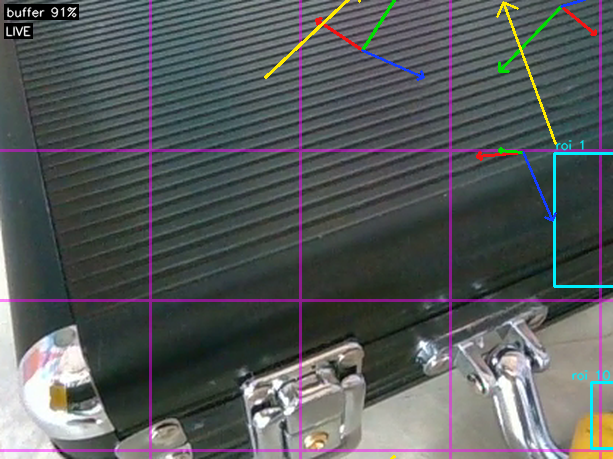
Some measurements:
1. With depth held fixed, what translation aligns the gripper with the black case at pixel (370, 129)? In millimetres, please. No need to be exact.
Jog 24 millimeters to the right and 32 millimeters up.
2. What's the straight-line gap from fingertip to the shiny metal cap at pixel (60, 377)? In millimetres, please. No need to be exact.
approx 41 millimeters
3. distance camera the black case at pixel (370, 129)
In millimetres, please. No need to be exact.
Roughly 144 millimeters.
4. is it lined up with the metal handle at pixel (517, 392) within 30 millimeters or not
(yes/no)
No.
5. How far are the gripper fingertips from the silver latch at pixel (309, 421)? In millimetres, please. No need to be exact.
Around 30 millimeters, I'd say.
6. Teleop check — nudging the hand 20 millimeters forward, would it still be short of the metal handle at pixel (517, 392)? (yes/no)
Yes.
